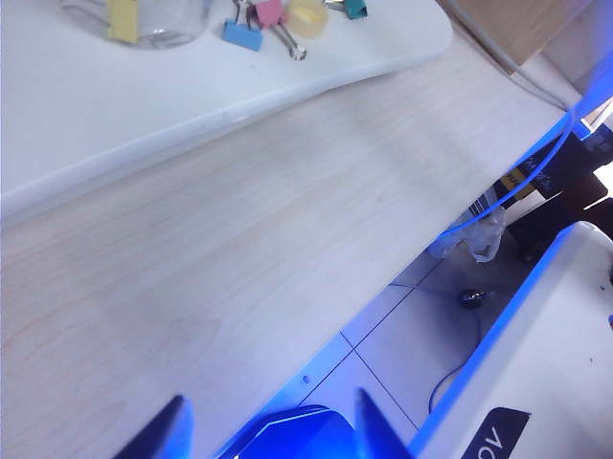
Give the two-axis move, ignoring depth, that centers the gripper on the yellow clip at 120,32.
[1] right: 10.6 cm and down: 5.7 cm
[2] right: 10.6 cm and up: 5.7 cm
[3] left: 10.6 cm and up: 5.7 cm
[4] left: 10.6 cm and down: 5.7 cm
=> 3
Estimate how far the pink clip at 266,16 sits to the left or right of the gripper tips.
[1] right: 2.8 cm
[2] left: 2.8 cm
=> 2
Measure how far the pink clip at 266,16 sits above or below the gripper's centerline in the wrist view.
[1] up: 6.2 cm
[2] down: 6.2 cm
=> 1
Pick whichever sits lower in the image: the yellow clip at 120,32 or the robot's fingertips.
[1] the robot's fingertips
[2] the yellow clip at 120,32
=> 1
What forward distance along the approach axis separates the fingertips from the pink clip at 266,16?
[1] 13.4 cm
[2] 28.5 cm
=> 2
